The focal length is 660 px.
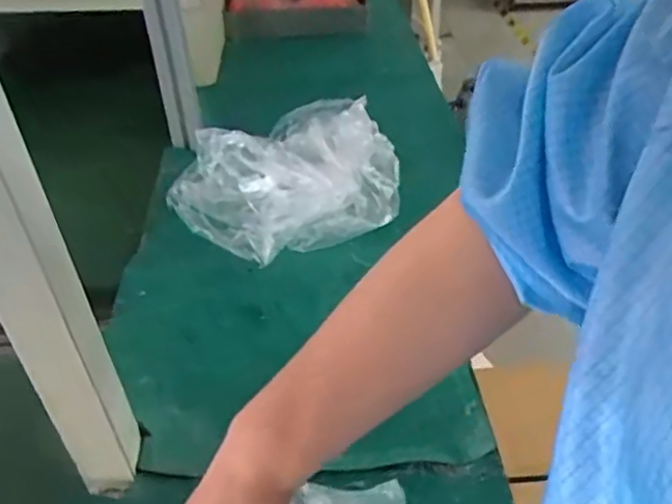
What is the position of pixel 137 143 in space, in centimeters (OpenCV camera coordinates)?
(-35.2, -19.2, 117.5)

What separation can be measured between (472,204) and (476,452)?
0.991 feet

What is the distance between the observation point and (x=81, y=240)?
1004 millimetres

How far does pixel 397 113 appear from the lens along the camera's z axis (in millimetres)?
1012

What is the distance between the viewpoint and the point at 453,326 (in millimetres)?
377

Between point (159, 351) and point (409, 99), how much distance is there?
25.36 inches

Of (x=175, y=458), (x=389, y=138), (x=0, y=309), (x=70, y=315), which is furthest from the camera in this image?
(x=389, y=138)

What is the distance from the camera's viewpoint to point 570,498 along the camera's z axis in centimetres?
25.8

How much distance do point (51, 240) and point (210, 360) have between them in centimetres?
24.9

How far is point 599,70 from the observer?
0.285m

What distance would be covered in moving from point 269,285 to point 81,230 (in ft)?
1.438

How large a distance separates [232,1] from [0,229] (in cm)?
116.6

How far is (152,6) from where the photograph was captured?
1073 millimetres

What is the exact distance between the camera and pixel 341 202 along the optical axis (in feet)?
2.514

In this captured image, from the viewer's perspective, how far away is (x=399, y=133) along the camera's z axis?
0.928 m

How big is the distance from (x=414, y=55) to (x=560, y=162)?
96.3 centimetres

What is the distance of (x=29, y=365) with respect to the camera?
442mm

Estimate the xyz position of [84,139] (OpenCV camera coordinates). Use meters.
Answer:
(-0.430, -0.192, 1.133)

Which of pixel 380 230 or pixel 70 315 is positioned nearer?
pixel 70 315

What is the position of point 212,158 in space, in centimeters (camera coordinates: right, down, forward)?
(-16.2, -12.2, 86.2)

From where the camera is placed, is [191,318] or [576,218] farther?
[191,318]

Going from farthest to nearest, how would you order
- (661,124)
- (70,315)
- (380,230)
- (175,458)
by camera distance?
(380,230) > (175,458) > (70,315) > (661,124)

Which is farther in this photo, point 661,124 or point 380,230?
point 380,230
